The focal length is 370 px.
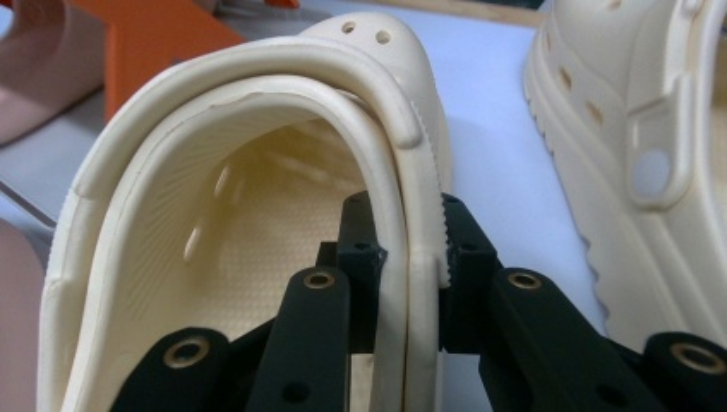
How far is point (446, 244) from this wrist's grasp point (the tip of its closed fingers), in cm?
3.4

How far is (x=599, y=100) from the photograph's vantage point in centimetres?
16.0

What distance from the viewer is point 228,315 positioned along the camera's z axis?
13.0 centimetres

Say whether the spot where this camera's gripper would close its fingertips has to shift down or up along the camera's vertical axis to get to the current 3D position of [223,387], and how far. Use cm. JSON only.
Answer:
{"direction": "down", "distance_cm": 2.0}

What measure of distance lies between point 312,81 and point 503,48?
238 millimetres

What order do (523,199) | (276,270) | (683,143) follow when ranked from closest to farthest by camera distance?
(683,143), (276,270), (523,199)

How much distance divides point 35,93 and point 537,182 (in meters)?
0.341

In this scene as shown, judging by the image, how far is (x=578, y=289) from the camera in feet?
0.515

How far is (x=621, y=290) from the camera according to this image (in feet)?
0.446

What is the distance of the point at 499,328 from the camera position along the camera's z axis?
68 millimetres

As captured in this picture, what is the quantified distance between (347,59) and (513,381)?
0.233 feet

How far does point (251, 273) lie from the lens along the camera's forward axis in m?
0.142

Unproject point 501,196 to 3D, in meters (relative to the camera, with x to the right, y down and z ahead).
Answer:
(0.071, -0.005, 0.192)

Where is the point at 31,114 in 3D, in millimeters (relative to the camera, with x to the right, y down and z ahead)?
(-239, -66, 267)

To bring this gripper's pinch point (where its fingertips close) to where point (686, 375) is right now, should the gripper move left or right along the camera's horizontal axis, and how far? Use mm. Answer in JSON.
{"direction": "right", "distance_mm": 36}

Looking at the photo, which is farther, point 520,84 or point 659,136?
point 520,84

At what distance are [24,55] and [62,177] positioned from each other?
4.88 inches

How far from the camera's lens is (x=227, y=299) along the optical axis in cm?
13.4

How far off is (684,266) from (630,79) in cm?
6.6

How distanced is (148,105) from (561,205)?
0.590ft

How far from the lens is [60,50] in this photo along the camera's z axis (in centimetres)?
27.2

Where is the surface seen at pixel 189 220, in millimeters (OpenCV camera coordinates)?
(-56, 5, 119)

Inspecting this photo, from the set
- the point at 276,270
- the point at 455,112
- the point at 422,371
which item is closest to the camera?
the point at 422,371

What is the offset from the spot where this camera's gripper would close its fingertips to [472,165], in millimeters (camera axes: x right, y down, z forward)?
(52, -29, 95)

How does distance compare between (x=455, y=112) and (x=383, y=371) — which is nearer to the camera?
(x=383, y=371)

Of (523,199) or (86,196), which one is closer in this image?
(86,196)

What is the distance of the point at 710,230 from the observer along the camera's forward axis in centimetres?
10.5
